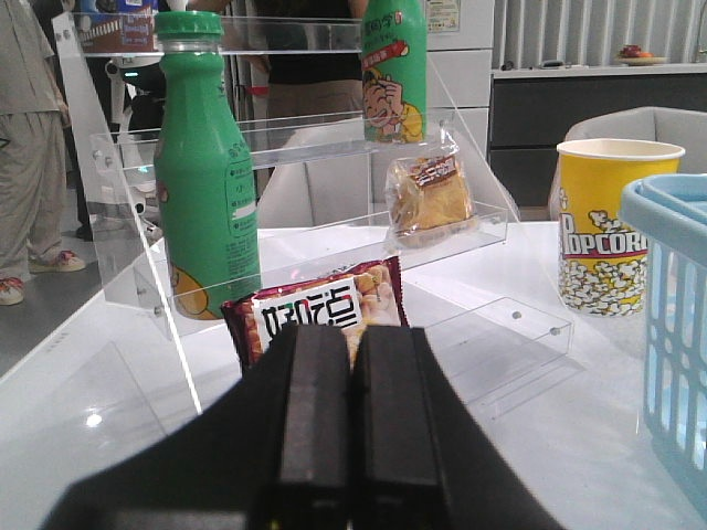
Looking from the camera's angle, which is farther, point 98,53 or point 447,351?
point 447,351

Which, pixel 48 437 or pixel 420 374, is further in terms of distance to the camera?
pixel 48 437

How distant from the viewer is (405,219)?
50.8 cm

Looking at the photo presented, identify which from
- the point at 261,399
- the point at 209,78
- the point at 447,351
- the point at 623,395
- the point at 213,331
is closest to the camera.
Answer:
the point at 261,399

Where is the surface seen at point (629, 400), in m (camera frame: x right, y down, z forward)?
(0.226, 0.132, 0.450)

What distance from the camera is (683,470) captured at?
1.152 ft

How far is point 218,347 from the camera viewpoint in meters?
0.557

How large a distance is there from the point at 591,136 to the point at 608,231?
25.30 inches

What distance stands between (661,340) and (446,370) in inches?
7.48

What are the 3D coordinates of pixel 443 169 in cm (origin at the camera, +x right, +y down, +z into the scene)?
(8.2, -6.6, 50.1)

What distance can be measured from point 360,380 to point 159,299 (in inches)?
11.39

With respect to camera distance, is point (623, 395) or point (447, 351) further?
point (447, 351)

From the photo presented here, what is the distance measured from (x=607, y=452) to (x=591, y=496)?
50 millimetres

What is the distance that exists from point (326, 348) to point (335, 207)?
0.961 m

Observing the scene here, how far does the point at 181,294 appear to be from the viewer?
0.380 metres

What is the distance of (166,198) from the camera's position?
0.364 metres

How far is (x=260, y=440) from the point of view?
75 millimetres

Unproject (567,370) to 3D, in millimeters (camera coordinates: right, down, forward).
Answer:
(193, 118, 495)

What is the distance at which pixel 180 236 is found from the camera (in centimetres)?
36.9

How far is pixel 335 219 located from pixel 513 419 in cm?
68.7

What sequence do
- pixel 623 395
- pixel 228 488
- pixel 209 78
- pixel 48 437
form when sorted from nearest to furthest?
1. pixel 228 488
2. pixel 209 78
3. pixel 48 437
4. pixel 623 395

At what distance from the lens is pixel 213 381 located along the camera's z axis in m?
0.496

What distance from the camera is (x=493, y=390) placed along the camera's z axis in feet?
1.537
